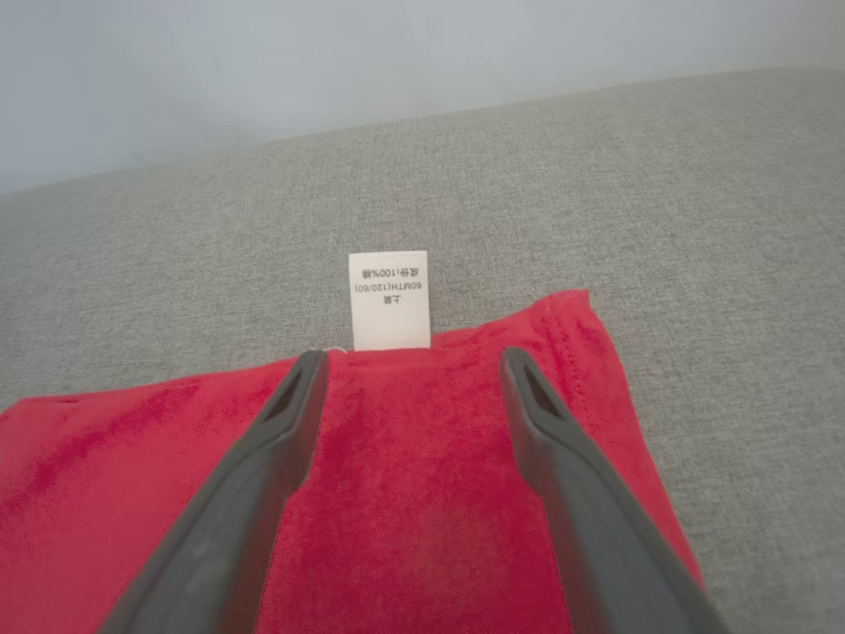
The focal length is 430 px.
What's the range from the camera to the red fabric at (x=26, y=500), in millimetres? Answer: 135
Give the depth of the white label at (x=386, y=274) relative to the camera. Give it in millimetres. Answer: 139
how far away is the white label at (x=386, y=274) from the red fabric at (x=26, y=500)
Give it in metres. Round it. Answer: 0.14
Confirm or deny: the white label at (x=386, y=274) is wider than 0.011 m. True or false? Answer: True
